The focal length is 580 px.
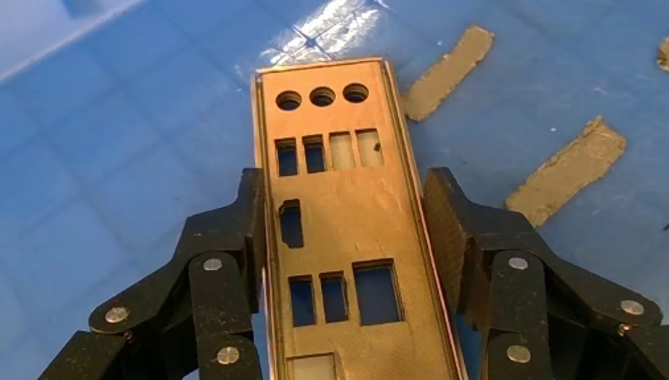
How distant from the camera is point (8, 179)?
0.675 ft

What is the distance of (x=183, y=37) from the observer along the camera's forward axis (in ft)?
0.773

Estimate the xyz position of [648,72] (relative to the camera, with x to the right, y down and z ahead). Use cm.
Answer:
(11.5, -4.4, 21.6)

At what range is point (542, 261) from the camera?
0.123m

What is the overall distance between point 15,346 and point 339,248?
106mm

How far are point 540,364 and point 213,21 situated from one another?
0.640 ft

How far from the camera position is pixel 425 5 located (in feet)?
0.780

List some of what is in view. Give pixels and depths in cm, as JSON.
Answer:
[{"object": "punched metal strip", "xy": [339, 246], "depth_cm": 16.9}]

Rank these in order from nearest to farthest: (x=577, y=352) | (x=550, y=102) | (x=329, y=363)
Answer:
1. (x=577, y=352)
2. (x=329, y=363)
3. (x=550, y=102)

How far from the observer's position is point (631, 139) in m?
0.202

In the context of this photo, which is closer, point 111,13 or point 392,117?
point 392,117

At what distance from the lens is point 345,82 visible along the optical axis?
7.99 inches

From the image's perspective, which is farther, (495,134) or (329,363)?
(495,134)

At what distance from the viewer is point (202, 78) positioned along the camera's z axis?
22.4cm

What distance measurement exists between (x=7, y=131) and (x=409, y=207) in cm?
15.8

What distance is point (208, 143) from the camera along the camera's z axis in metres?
0.209

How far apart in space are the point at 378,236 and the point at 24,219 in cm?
12.5

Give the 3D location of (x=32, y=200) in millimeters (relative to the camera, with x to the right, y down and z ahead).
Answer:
(-108, 4, 200)
